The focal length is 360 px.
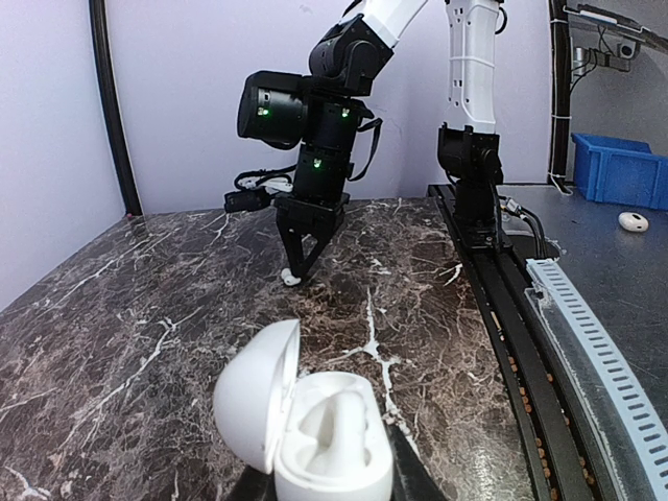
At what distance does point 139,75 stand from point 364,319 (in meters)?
0.762

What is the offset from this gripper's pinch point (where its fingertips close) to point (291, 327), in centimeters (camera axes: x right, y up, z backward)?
(-1.2, 3.3, -0.8)

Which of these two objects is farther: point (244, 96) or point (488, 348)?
point (244, 96)

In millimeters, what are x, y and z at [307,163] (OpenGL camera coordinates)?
(-19, 92, -366)

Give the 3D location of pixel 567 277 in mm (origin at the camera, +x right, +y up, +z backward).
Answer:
(293, -31, -366)

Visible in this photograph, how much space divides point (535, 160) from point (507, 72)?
0.652 ft

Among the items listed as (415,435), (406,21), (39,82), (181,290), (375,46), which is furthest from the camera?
(39,82)

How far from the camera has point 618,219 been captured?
0.486m

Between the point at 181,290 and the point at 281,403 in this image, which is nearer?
the point at 281,403

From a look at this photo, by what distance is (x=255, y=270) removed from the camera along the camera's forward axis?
0.469m

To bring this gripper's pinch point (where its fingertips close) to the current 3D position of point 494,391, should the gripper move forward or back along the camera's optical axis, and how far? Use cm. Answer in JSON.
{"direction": "forward", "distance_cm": 15.4}

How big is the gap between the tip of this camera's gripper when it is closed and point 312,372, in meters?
0.210

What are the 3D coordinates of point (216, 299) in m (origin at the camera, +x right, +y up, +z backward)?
(-0.131, -0.056, -0.414)

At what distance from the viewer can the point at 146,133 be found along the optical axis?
0.761m

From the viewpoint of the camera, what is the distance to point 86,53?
62.3 cm

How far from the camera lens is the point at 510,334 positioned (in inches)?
11.87

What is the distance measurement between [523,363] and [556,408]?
0.055m

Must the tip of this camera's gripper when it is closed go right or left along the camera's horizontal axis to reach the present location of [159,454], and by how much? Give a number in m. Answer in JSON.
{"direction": "left", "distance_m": 0.043}

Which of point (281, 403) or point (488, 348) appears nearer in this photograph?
point (281, 403)

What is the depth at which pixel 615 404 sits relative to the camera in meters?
0.199

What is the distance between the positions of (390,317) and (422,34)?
557 millimetres

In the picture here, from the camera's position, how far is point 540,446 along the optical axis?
198 mm

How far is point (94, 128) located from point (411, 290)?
2.583ft

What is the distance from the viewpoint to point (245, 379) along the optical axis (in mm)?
69

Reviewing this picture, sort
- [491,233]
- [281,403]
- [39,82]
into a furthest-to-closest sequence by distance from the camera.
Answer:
[39,82] → [491,233] → [281,403]

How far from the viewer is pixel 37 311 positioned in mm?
413

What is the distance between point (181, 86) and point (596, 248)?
851 mm
